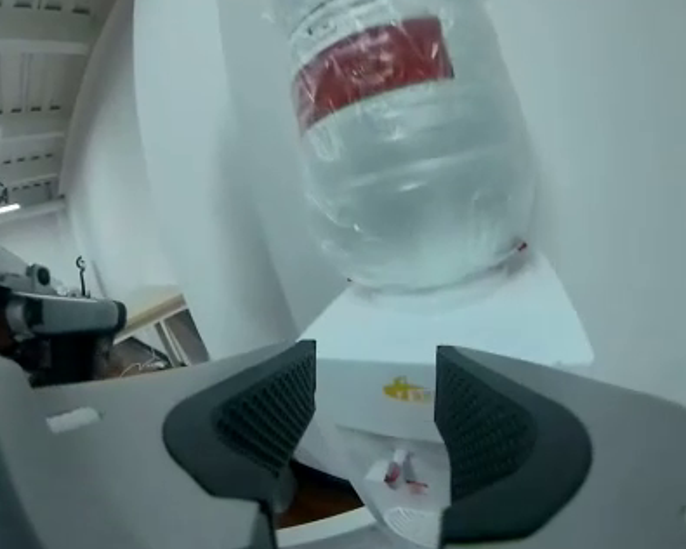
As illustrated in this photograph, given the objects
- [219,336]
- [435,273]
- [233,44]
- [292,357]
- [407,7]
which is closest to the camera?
[292,357]

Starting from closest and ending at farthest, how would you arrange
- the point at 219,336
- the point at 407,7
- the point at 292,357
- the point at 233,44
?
the point at 292,357
the point at 407,7
the point at 233,44
the point at 219,336

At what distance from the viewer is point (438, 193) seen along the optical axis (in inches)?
8.31

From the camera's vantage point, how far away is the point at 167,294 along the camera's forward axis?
131.4cm

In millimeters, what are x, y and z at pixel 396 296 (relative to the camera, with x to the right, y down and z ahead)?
(58, 25, 287)

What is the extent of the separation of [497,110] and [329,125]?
0.160 m

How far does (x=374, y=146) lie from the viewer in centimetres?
20.9

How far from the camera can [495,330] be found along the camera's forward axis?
19.3 centimetres

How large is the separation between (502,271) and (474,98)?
0.588ft

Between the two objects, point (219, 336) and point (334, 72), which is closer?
point (334, 72)

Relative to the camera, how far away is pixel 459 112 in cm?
17.6

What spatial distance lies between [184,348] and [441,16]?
2469 millimetres

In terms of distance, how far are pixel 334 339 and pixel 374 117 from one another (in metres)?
0.214

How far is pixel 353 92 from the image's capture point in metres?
0.193

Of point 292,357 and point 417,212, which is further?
point 417,212

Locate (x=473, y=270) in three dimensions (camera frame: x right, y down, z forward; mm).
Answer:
(132, -1, 248)

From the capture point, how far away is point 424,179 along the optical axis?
0.208 m

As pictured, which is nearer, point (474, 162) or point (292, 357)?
point (292, 357)

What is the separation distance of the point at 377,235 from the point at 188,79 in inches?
26.07

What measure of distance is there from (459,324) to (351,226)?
0.462 feet

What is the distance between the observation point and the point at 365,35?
162 mm

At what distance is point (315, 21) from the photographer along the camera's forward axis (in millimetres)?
178

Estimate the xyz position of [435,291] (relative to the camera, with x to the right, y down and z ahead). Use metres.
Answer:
(0.095, 0.019, 0.265)
